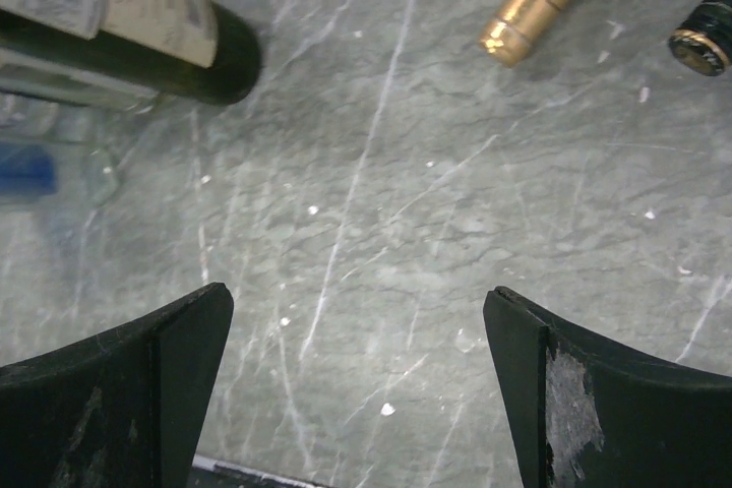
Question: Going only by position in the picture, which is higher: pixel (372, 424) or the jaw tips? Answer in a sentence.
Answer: In the picture, the jaw tips appear higher than pixel (372, 424).

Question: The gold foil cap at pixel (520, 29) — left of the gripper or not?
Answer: no

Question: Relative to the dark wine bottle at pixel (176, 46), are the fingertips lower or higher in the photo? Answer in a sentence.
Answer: The fingertips are lower in the photo.

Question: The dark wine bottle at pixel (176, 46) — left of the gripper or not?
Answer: yes

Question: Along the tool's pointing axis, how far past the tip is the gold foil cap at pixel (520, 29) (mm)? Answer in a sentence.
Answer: The gripper's remaining advance to be level with the gold foil cap at pixel (520, 29) is 161mm.

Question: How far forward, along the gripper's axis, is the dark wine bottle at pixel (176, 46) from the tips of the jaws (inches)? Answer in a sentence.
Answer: Depth-wise, along the approach, the dark wine bottle at pixel (176, 46) lies in front of the fingers by 7.5in.

